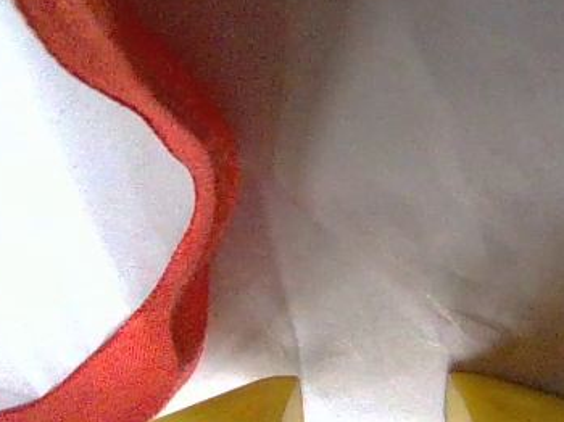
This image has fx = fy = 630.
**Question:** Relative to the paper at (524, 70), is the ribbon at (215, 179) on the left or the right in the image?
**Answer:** left

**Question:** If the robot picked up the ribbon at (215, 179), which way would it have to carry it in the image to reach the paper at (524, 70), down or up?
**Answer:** up

